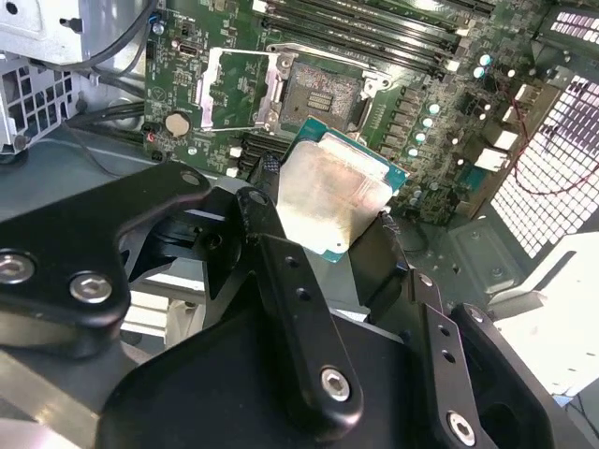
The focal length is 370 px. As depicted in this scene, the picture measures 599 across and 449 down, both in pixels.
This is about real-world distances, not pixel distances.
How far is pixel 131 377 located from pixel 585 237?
25.4 cm

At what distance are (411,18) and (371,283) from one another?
0.227 metres

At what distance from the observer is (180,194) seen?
94 millimetres

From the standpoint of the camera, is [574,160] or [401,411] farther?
[574,160]

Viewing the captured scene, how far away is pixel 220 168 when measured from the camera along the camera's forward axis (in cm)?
34.9

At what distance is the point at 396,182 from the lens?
0.143 meters

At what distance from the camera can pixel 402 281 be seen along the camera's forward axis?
0.390 feet

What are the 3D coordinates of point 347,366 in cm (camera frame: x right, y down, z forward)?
(0.9, 2.6, 6.6)

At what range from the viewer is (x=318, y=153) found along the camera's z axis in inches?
5.22

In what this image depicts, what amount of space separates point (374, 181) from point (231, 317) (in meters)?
0.083

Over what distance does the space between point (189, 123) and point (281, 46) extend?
101 millimetres

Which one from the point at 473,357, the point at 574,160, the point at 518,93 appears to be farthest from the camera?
the point at 518,93

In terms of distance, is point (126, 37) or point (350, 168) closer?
point (350, 168)

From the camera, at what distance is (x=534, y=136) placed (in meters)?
0.283

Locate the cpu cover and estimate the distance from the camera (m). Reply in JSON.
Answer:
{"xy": [239, 89], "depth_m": 0.305}

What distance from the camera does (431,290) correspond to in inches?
4.49

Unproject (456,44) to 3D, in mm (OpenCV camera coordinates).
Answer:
(119, -134, 276)

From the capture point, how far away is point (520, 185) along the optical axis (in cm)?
28.5
